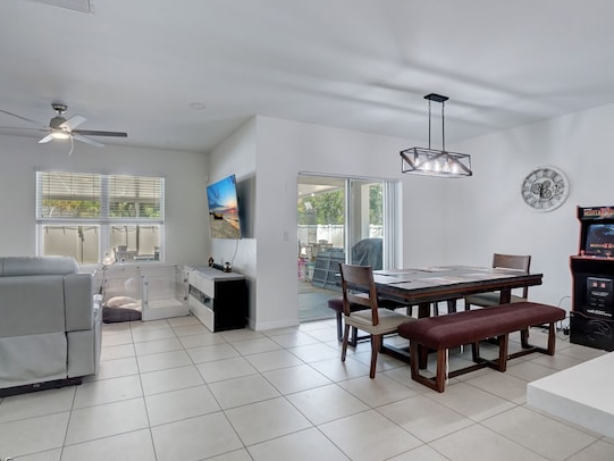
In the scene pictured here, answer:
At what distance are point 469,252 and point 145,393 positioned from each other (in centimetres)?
488

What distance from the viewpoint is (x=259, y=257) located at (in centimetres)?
450

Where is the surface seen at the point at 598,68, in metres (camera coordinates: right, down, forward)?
(2.60, -1.44, 3.31)

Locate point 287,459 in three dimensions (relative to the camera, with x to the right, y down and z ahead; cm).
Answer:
(-11, 127, 201)

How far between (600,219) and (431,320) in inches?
91.2

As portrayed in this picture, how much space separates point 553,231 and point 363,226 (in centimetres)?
243

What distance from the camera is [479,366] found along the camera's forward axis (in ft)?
10.7

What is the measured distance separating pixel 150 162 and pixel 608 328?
6509 millimetres

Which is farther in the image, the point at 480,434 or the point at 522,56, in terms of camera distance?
the point at 522,56

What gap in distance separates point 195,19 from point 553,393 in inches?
109

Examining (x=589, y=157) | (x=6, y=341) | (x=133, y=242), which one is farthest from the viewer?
(x=133, y=242)

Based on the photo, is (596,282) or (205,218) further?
(205,218)

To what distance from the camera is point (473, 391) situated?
2.88m

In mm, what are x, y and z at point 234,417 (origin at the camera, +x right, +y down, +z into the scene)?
(-496, 1268, 2442)

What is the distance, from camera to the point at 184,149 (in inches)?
243

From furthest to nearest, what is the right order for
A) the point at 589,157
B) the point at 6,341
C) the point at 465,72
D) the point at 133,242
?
the point at 133,242
the point at 589,157
the point at 465,72
the point at 6,341

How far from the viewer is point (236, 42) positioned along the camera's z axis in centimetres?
275

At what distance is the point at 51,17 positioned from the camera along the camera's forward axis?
2380 millimetres

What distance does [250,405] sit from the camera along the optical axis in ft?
8.53

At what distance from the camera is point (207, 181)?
6.50 meters

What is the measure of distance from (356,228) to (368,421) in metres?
3.38

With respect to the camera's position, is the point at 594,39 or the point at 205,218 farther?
the point at 205,218

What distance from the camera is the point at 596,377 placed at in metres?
1.00
